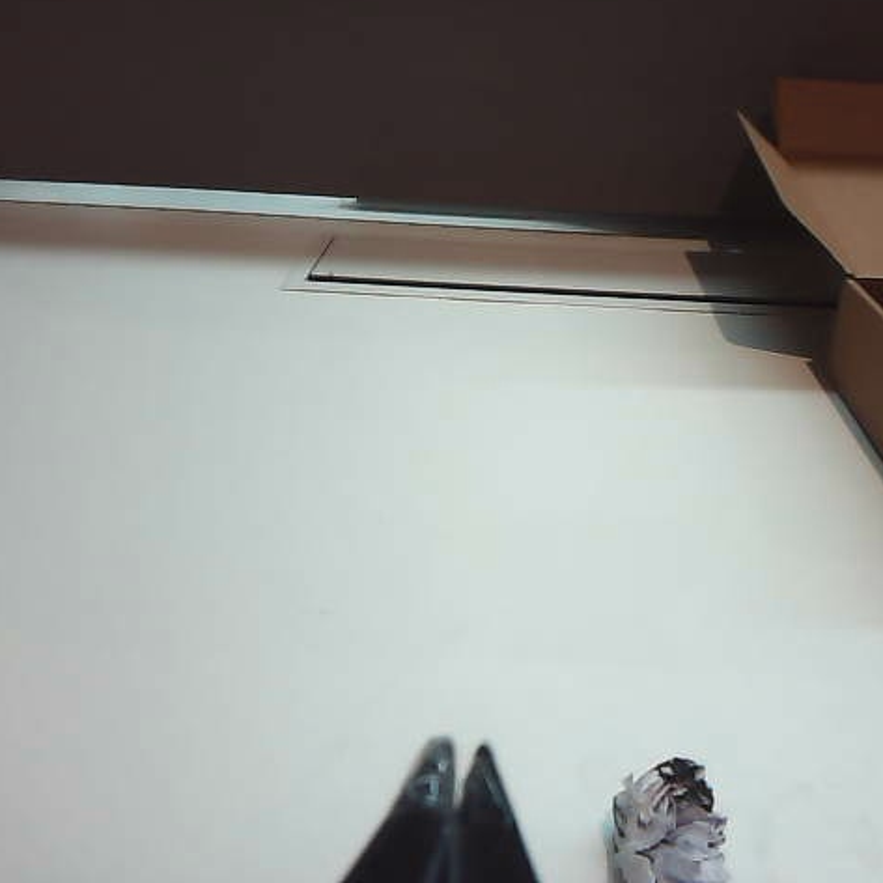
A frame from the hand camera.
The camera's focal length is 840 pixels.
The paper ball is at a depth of 9.1 inches.
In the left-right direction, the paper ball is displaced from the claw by 1.7 inches right.
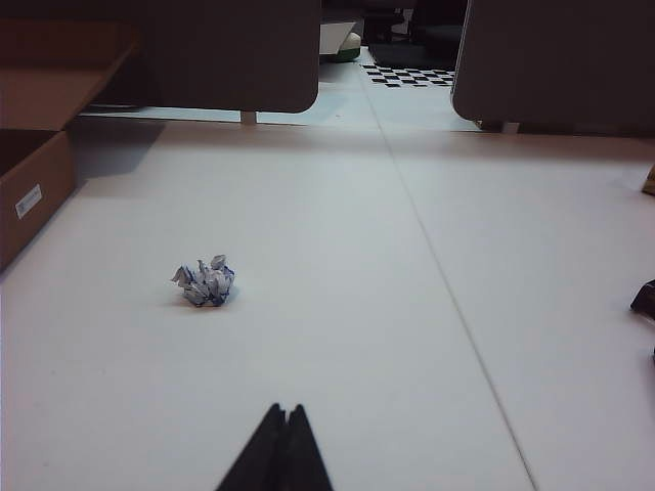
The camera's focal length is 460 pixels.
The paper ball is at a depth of 13.3 inches.
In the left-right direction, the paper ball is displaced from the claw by 3.5 inches left.
